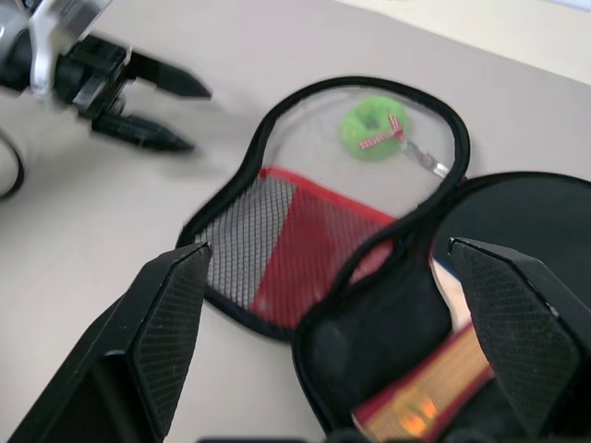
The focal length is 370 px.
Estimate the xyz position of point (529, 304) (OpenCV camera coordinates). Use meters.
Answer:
(0.047, 0.016, 0.071)

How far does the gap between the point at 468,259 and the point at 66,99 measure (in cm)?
27.9

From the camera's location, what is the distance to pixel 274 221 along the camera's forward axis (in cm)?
26.3

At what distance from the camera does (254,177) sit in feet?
0.930

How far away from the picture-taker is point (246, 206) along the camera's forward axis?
0.271 metres

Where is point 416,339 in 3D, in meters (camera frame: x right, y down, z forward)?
(0.072, 0.067, 0.207)

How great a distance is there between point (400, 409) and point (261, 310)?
0.093 m

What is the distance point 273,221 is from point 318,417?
0.130m

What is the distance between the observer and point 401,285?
227 mm

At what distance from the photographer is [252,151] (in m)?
0.294

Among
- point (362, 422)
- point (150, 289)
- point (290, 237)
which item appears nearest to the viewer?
point (150, 289)

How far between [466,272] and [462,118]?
25.5cm

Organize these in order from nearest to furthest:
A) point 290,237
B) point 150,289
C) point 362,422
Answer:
point 150,289, point 362,422, point 290,237

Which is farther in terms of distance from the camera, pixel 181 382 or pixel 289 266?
pixel 289 266

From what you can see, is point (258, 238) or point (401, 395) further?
point (258, 238)

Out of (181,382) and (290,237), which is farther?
(290,237)

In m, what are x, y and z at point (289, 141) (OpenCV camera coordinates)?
(-0.001, -0.069, 0.315)

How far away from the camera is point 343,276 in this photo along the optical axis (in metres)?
0.231

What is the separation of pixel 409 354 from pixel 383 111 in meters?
0.207

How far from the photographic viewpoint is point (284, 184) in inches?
11.05

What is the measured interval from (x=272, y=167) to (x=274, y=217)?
4.8 centimetres

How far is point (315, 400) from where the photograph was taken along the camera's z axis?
190 millimetres

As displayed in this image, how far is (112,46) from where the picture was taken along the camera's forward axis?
0.269 m
